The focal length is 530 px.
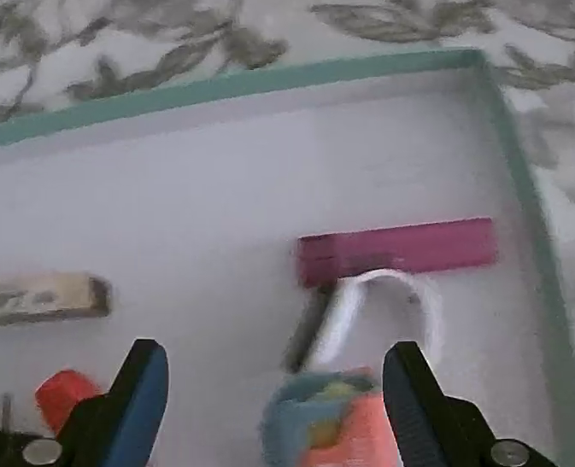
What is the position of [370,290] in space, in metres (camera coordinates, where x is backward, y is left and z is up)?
(-0.208, -0.033, -0.023)

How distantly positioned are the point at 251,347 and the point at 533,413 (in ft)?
0.383

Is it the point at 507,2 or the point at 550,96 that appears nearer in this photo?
the point at 550,96

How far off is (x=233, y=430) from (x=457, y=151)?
0.497 feet

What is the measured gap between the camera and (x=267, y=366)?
20.2 cm

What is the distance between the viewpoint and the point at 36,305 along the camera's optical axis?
19.6cm

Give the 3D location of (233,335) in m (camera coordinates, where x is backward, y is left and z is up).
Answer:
(-0.207, 0.021, -0.041)

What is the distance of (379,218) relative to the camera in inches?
8.56

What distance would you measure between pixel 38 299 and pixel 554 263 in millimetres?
202

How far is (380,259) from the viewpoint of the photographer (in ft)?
0.662

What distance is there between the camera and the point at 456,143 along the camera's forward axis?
0.740ft

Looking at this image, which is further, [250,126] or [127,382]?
[250,126]

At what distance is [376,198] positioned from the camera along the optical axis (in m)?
0.221

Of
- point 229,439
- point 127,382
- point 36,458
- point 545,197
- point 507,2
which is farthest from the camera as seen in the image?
point 507,2

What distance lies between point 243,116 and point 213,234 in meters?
0.057

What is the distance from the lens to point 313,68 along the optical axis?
8.51 inches

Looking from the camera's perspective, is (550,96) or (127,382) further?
(550,96)

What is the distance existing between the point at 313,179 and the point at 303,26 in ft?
0.295

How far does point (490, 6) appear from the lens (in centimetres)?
25.4

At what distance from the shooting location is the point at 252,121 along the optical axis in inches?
9.37

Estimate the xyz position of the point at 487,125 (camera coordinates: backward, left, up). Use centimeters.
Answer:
(-21.9, -8.9, 4.7)

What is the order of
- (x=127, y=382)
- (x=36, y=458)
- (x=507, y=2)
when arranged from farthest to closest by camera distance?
1. (x=507, y=2)
2. (x=127, y=382)
3. (x=36, y=458)

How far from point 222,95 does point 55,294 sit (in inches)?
4.37
